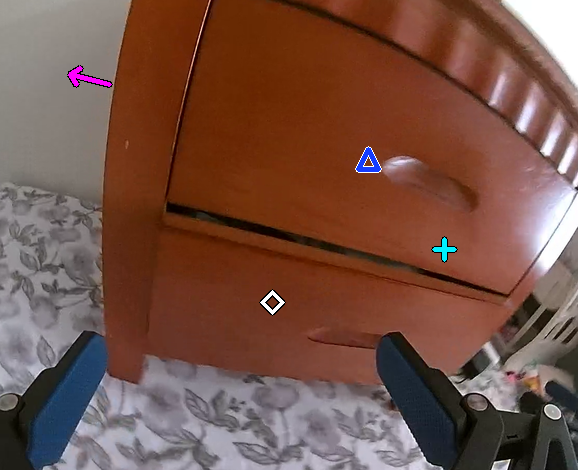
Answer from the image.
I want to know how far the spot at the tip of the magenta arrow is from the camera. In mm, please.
approx. 436 millimeters
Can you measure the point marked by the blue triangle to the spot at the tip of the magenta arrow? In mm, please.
approx. 565 millimeters
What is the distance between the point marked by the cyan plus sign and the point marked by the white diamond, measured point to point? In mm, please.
approx. 160 millimeters
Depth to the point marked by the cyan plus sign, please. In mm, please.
approx. 264 millimeters
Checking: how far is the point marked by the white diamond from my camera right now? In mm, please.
approx. 244 millimeters
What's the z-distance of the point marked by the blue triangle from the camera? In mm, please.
approx. 208 millimeters
